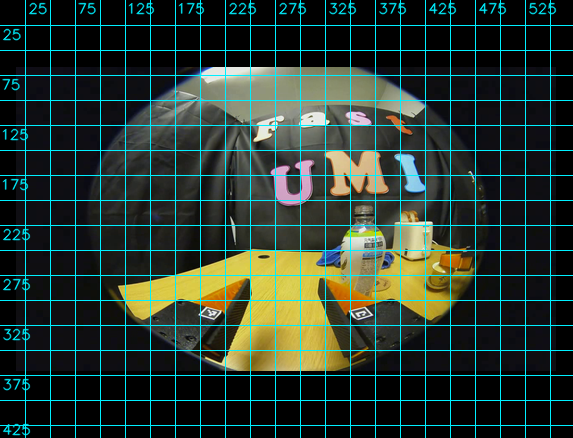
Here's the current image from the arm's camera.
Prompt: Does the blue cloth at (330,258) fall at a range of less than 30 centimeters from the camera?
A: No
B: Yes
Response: A

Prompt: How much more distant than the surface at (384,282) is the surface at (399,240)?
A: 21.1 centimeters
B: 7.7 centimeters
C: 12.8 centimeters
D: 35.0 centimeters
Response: A

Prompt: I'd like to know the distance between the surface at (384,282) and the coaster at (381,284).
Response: 1.6 centimeters

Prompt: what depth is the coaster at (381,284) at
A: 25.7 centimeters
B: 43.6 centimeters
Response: A

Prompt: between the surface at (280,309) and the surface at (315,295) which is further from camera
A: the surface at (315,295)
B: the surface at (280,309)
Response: A

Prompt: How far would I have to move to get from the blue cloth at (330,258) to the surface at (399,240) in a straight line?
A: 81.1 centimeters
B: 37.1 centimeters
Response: B

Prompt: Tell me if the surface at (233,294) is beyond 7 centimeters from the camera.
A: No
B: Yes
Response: B

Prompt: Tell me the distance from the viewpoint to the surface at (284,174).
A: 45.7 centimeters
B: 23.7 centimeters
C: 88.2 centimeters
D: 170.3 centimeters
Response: C

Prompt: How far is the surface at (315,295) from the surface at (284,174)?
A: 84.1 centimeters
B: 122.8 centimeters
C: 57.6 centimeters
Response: A

